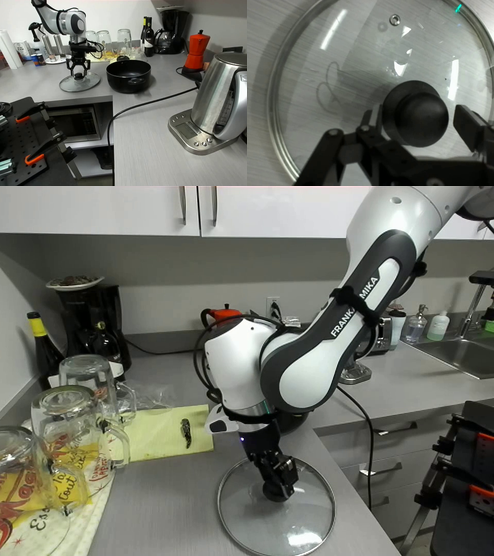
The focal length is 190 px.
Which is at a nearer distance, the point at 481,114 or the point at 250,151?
the point at 250,151

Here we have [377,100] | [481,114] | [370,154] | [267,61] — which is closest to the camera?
[370,154]

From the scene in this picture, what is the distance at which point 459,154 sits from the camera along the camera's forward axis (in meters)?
0.22

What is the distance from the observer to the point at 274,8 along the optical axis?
0.17m

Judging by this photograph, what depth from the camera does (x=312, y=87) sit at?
0.18m

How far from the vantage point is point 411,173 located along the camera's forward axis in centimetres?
7.7

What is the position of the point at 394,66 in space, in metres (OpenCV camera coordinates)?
(0.025, -0.027, 0.192)

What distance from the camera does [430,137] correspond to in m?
0.15

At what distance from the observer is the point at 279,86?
0.17 meters

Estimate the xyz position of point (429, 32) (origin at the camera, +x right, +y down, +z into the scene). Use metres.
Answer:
(0.061, -0.062, 0.190)

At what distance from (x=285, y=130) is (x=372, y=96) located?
89 mm

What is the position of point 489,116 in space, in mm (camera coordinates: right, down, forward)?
(144, 28, 218)

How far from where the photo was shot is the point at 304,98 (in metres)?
0.18

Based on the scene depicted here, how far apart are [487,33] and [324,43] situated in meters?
0.17

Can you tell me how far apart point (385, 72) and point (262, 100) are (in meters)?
0.12

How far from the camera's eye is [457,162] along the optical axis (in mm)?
92

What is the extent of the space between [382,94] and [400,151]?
0.347 ft

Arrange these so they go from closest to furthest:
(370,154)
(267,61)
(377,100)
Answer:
(370,154) → (267,61) → (377,100)

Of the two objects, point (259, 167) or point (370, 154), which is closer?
point (370, 154)

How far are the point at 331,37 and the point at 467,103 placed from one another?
0.17 metres

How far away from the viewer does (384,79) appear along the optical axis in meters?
0.19

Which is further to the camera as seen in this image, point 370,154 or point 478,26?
point 478,26

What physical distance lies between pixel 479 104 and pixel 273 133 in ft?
0.72
